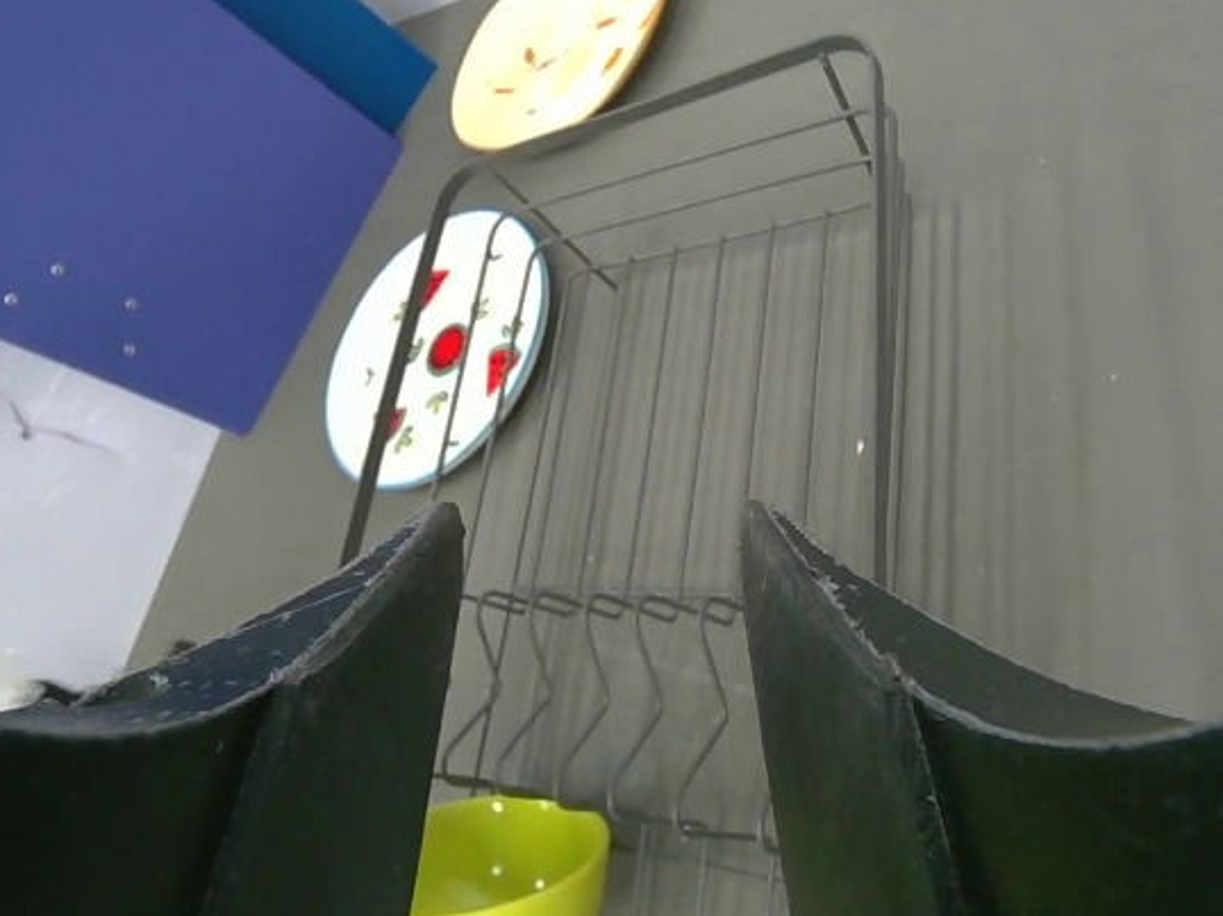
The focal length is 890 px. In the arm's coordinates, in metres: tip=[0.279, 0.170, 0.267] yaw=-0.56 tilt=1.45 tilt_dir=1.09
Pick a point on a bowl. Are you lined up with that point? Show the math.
Bowl: at (510, 864)
Going straight down, the gripper lands at: (1003, 749)
Offset right in the image ≈ -0.205 m
Offset up in the image ≈ -0.031 m
Image right, in the arm's axes = (cos(yaw), sin(yaw)) = (cos(-0.56), sin(-0.56)) = (0.847, -0.531)
Image up, in the arm's axes = (-sin(yaw), cos(yaw)) = (0.531, 0.847)
Move = offset right × image right + offset up × image up = -0.205 × (0.847, -0.531) + (-0.031) × (0.531, 0.847) = (-0.190, 0.083) m
New position = tip + move = (0.279, 0.170) + (-0.190, 0.083) = (0.089, 0.253) m
Distance to move = √((-0.190)² + 0.083²) = 0.207 m
Lined up (within 0.02 m)? 0.207 ≥ 0.02, so no
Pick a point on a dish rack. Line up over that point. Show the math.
Dish rack: at (721, 221)
Going straight down, the gripper lands at: (1003, 749)
Offset right in the image ≈ -0.090 m
Offset up in the image ≈ 0.298 m
Image right, in the arm's axes = (cos(yaw), sin(yaw)) = (cos(-0.56), sin(-0.56)) = (0.847, -0.531)
Image up, in the arm's axes = (-sin(yaw), cos(yaw)) = (0.531, 0.847)
Move = offset right × image right + offset up × image up = -0.090 × (0.847, -0.531) + 0.298 × (0.531, 0.847) = (0.082, 0.300) m
New position = tip + move = (0.279, 0.170) + (0.082, 0.300) = (0.361, 0.470) m
Distance to move = √(0.082² + 0.300²) = 0.311 m
Already lined up (within 0.02 m)? 0.311 ≥ 0.02, so no
